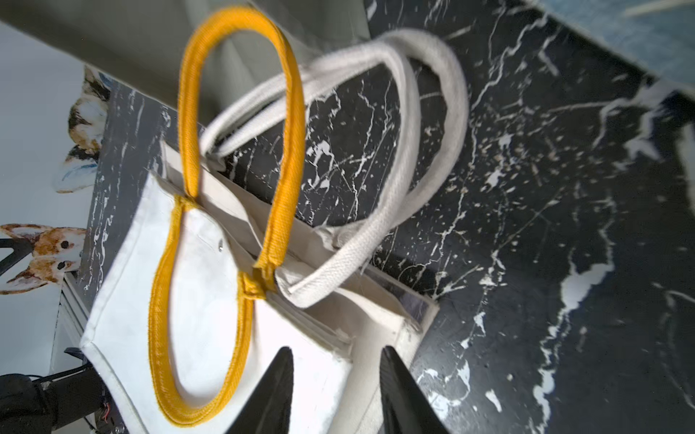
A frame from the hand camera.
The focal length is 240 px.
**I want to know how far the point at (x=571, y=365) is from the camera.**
5.1 in.

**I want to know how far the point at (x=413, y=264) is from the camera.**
6.8 in.

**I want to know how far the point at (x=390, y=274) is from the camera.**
7.1 in.

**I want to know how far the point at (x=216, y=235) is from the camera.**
9.1 in.

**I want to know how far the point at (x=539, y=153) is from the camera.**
5.5 in.

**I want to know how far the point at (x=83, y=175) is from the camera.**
21.2 in.

